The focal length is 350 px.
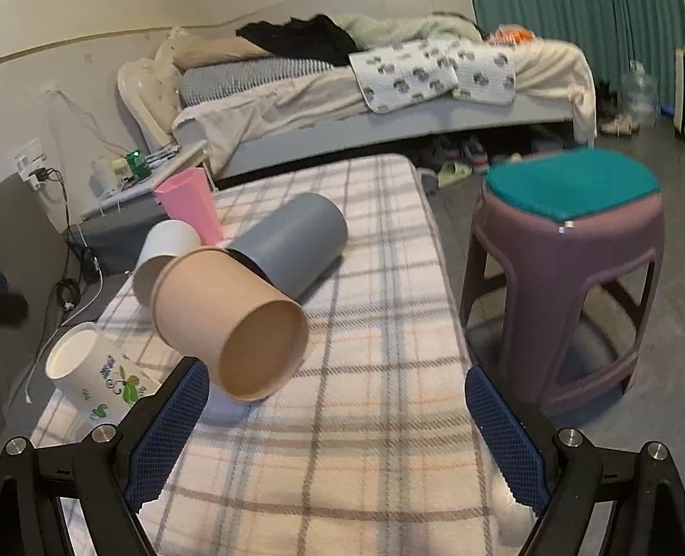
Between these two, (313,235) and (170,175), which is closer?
(313,235)

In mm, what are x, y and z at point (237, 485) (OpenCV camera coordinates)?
(-61, 123, 174)

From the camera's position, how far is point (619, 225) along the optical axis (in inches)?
13.72

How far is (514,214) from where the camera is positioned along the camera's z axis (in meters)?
0.415

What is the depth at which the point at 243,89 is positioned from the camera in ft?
4.586

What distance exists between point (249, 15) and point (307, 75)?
1.596 metres

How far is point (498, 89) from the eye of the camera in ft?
3.833

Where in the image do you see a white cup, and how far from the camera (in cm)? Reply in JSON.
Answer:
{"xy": [163, 251], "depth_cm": 29.3}

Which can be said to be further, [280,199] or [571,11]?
[571,11]

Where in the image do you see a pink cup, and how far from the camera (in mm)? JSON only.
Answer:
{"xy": [188, 202], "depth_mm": 377}

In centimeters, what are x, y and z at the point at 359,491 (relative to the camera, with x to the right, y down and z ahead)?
(0.9, 11.2, 16.0)

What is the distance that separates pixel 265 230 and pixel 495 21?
9.991ft

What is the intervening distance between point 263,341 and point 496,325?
2.397 feet

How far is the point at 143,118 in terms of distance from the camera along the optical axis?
1289mm

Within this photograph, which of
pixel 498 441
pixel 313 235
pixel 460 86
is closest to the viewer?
pixel 498 441

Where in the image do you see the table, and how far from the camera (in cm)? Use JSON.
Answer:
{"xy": [339, 497], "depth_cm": 15.9}

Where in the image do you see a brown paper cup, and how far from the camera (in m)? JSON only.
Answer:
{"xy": [231, 321], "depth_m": 0.185}

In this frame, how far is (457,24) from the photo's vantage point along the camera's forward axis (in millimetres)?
1349

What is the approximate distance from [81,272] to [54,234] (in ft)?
0.493

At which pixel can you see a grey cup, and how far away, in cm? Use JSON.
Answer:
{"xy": [291, 245], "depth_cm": 26.9}

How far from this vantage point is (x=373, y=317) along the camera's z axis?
261 millimetres

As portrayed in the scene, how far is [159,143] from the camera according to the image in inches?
54.65
